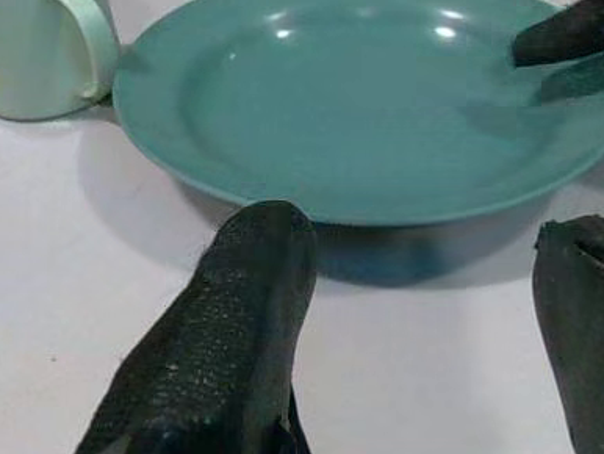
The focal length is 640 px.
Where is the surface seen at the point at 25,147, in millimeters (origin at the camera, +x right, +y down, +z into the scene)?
(-131, -38, 318)

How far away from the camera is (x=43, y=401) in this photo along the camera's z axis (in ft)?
0.699

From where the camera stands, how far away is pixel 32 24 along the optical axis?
0.297m

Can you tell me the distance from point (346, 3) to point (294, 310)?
0.318 metres

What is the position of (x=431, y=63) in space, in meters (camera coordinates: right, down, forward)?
(0.069, -0.087, 0.332)

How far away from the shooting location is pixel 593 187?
259 mm

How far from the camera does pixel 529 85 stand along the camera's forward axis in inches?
11.93

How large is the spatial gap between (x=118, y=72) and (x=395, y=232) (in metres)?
0.147

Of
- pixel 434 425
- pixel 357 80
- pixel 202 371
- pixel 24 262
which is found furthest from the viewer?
pixel 357 80

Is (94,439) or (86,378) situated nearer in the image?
(94,439)

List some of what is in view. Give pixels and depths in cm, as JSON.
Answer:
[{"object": "plate", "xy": [368, 90], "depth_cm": 31.8}]

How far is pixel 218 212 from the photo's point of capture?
0.273 m

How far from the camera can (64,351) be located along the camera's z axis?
22.7 cm

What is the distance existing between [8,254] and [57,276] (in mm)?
27

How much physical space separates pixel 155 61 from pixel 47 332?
141mm

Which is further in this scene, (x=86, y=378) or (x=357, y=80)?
(x=357, y=80)

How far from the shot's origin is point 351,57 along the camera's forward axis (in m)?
0.340

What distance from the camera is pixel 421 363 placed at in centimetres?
21.0
